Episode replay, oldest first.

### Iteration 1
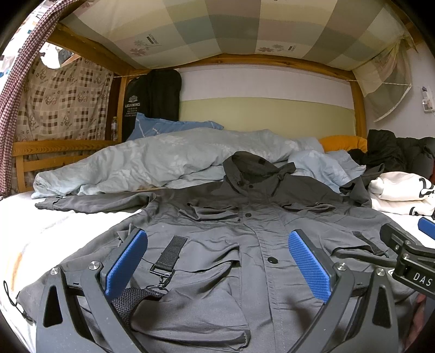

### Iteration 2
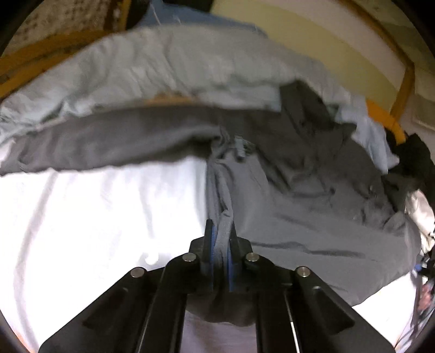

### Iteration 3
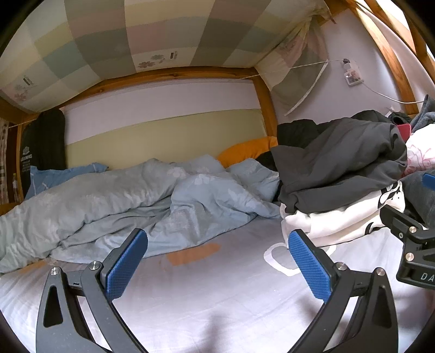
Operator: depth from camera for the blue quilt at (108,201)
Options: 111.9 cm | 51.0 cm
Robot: 51.0 cm
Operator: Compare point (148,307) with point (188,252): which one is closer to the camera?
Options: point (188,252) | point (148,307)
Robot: point (148,307)
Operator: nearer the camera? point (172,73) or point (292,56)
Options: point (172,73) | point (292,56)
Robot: point (292,56)
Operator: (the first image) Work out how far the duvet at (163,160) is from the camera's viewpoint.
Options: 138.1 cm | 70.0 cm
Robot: 70.0 cm
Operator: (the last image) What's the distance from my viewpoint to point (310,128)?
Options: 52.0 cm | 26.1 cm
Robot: 52.0 cm
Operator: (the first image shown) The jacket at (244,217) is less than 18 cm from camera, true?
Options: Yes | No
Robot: No
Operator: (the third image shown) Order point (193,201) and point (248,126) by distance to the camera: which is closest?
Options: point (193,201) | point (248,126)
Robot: point (193,201)
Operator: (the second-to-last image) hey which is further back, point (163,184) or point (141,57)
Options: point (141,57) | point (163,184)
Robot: point (141,57)
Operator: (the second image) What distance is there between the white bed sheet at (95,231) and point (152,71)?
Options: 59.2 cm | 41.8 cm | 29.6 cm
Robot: 41.8 cm
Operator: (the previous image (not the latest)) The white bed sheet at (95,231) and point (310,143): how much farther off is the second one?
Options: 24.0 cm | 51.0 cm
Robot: 24.0 cm
